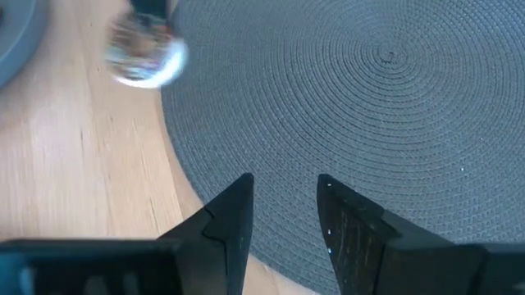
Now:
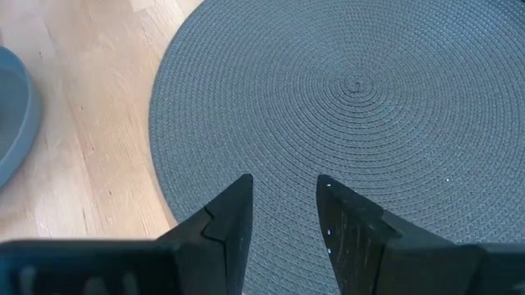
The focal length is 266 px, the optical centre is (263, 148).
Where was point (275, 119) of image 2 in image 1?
[297, 74]
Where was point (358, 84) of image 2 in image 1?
[391, 54]
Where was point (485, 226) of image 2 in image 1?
[489, 220]
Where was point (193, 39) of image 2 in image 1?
out of view
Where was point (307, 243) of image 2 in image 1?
[308, 205]
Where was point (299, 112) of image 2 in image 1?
[323, 72]
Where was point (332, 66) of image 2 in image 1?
[368, 30]
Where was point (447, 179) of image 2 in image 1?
[462, 169]
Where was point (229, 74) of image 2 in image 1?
[256, 18]
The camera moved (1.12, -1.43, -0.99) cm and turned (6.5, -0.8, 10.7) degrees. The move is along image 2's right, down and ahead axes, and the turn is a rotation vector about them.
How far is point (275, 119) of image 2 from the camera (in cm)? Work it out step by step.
Same point in image 1: (297, 74)
Lens distortion: small
Corrected for the turn = (297, 74) rotated by (-6.5, 0.8, -10.7) degrees = (289, 100)
Disparity in y = 100 - 119 = -19 px
Pixels from centre = 100 - 148 = -48 px
Depth = (focal length * move down - pixels from centre * move ahead) / disparity = (266 * (-1.43) - (-48) * (-0.99)) / (-19) = (-380.38 - 47.52) / (-19) = -427.9 / (-19) = 22.5 cm
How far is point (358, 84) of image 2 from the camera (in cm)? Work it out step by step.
Same point in image 1: (391, 54)
Lens distortion: small
Corrected for the turn = (391, 54) rotated by (-6.5, 0.8, -10.7) degrees = (374, 65)
Disparity in y = 65 - 84 = -19 px
Pixels from centre = 65 - 148 = -83 px
Depth = (focal length * move down - pixels from centre * move ahead) / disparity = (266 * (-1.43) - (-83) * (-0.99)) / (-19) = (-380.38 - 82.17) / (-19) = -462.55 / (-19) = 24.3 cm
